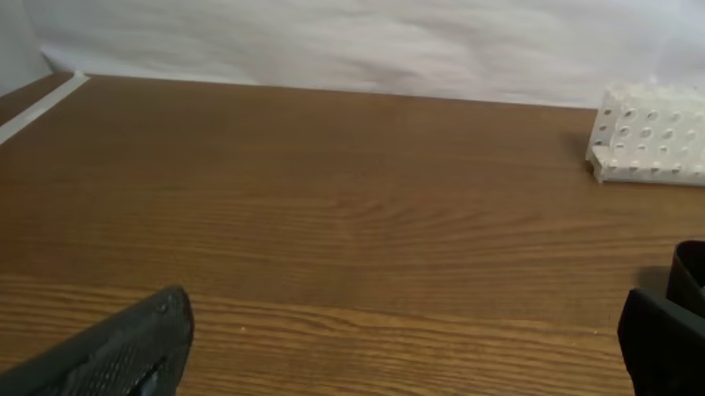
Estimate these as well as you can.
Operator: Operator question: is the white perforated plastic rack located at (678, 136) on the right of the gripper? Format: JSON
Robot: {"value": true}
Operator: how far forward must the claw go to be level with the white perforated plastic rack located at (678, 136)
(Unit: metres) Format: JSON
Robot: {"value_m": 0.35}
